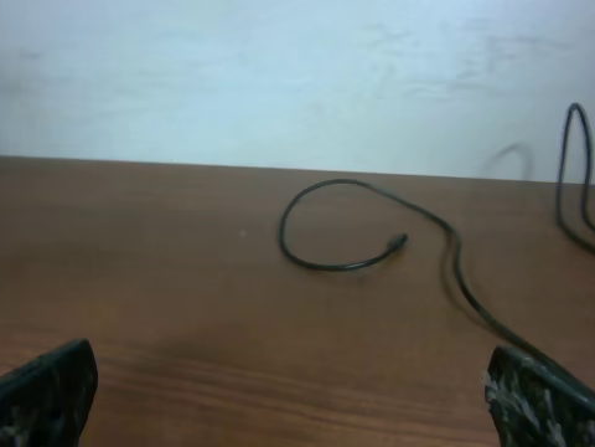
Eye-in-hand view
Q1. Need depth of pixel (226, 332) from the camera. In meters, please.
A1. 0.34

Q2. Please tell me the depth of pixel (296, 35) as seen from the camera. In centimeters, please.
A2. 54

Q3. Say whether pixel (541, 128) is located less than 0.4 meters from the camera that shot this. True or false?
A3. false

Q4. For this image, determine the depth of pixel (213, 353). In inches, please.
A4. 13

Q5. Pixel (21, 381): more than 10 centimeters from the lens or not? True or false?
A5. false

